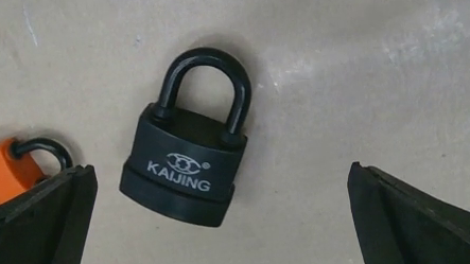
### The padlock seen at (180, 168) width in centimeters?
5.1cm, roughly.

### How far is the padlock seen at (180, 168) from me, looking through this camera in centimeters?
Maybe 21.7cm.

